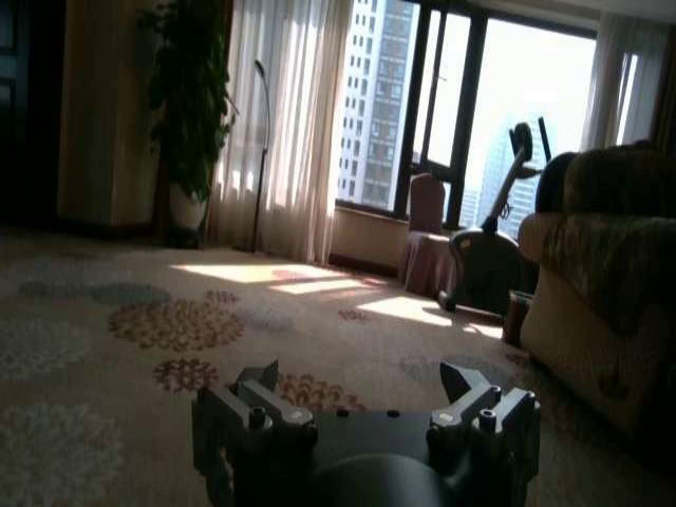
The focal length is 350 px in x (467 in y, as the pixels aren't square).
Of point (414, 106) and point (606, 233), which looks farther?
point (414, 106)

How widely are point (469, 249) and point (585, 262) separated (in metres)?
1.497

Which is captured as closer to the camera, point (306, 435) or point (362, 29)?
point (306, 435)

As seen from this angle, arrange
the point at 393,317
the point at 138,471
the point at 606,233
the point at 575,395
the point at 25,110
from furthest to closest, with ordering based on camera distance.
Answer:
the point at 25,110 → the point at 393,317 → the point at 575,395 → the point at 606,233 → the point at 138,471

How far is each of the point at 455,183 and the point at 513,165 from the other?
87.8cm

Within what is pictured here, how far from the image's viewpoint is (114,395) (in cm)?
101.7

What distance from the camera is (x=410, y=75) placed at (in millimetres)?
3724

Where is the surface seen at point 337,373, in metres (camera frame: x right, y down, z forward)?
(-0.017, 0.357, 1.421)

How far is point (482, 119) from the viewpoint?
12.234ft

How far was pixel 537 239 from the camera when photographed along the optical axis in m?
1.831

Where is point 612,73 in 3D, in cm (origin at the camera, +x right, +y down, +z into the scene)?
(278.4, -142.8, 348.9)

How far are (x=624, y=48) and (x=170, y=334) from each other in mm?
4547

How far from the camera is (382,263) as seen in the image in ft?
12.246

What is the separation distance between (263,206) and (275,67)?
1.088 metres

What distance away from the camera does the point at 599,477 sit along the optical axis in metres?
1.106

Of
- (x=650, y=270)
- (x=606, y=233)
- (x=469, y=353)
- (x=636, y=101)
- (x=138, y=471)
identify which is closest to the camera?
(x=138, y=471)

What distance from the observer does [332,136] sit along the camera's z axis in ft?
11.713

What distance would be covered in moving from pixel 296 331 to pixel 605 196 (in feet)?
5.373

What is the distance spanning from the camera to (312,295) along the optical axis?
242.4 centimetres

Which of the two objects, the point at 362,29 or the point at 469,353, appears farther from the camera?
the point at 362,29

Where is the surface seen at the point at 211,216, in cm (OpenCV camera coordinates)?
(-135.9, -33.5, 358.6)

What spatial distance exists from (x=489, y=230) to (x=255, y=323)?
2.087 meters

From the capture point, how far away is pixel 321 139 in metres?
3.575
